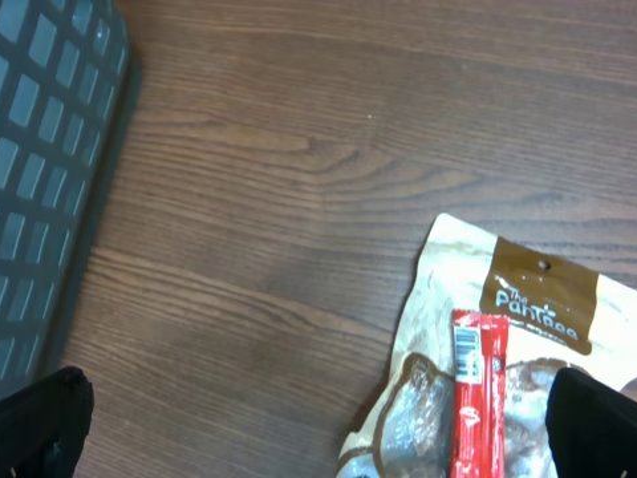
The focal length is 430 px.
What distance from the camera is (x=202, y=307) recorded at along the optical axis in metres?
0.32

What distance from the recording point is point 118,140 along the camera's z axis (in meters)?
0.35

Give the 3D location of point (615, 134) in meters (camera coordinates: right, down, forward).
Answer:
(0.213, -0.075, 0.308)

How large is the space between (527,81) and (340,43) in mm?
148

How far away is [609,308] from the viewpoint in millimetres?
278

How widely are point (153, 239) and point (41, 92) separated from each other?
0.422 feet

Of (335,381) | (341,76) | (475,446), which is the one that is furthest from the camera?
(341,76)

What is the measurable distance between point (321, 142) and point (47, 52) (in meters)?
0.18

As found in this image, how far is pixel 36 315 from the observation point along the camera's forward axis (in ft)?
0.92

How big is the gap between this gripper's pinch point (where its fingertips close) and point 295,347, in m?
0.22

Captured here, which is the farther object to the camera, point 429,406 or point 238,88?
point 238,88

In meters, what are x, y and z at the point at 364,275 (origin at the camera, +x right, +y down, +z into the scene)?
(0.033, 0.026, 0.311)

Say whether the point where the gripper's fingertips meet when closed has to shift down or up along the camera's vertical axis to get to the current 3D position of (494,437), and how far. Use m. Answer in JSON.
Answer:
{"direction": "down", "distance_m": 0.081}

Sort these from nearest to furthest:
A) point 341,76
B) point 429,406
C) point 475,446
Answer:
point 475,446
point 429,406
point 341,76

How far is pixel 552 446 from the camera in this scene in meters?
0.09

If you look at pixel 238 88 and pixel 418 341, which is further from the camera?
pixel 238 88

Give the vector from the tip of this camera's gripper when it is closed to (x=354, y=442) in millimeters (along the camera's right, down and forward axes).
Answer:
(25, 95, 177)

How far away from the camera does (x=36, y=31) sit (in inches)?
9.13

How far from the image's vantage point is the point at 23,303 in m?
0.26

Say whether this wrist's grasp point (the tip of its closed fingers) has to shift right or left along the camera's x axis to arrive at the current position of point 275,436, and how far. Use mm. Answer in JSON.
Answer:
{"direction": "left", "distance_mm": 28}

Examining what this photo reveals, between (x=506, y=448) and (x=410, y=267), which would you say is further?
(x=410, y=267)

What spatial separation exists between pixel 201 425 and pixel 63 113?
0.23 m

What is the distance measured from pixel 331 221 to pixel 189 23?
21.9 cm

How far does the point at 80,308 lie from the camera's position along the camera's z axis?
33.3 centimetres

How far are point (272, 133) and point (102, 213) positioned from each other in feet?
0.50

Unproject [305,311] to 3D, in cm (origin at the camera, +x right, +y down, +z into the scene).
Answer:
(-0.9, 5.2, 31.1)

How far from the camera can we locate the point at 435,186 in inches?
12.49
